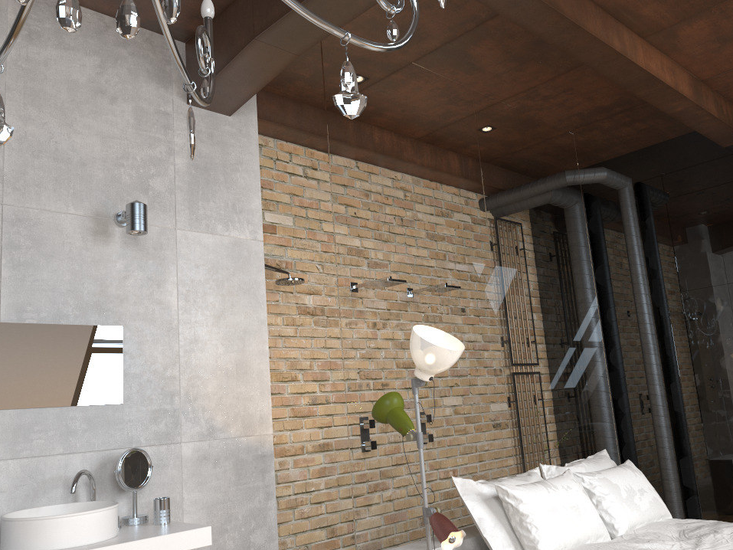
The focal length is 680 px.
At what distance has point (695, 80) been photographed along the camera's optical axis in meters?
4.91

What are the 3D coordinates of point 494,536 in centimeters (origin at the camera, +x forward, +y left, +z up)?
(340, -64, -131)

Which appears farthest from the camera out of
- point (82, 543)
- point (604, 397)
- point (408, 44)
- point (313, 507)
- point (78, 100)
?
point (604, 397)

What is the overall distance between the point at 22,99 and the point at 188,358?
4.89 feet

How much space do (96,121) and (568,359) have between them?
3563 mm

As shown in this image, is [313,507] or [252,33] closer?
[252,33]

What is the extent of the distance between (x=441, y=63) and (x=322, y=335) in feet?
6.58

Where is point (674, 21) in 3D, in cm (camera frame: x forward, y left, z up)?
(414, -186, 153)

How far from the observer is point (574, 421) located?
4.92m

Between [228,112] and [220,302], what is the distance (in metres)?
1.15

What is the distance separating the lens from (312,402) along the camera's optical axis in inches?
182

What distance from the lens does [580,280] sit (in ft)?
17.7

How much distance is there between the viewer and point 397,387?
3711mm

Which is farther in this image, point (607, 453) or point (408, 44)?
point (607, 453)

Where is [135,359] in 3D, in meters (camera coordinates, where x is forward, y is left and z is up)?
(3.36, 1.15, -0.42)

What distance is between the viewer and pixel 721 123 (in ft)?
17.2

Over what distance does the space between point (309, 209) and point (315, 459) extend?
5.79 ft

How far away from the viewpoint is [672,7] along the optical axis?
3.99 metres

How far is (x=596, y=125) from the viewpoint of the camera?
5653 millimetres

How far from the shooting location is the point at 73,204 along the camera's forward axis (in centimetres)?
329

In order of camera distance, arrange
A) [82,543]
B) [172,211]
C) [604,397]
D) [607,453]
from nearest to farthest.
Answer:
[82,543] → [172,211] → [607,453] → [604,397]

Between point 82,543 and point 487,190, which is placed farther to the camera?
point 487,190

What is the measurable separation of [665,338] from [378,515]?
12.0 feet
